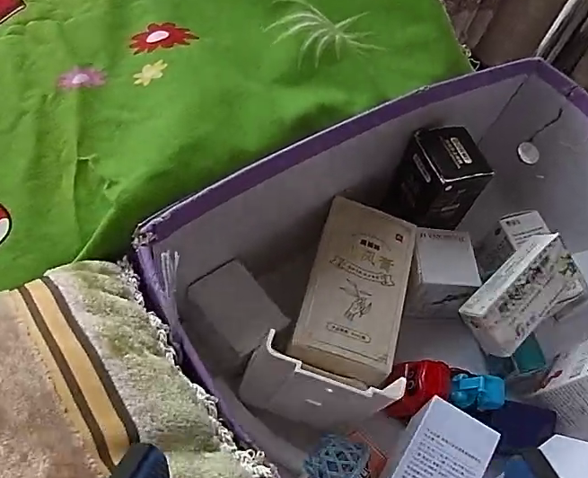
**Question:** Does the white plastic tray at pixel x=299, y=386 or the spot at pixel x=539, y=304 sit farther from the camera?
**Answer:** the spot at pixel x=539, y=304

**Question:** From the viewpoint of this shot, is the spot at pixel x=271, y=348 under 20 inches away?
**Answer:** yes

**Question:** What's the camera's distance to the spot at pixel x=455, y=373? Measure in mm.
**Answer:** 296 millimeters

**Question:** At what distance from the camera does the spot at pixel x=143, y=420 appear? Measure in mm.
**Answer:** 130 millimeters

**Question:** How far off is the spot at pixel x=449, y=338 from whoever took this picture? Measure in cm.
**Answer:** 33 centimeters

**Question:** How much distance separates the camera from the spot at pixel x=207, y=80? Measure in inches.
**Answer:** 10 inches

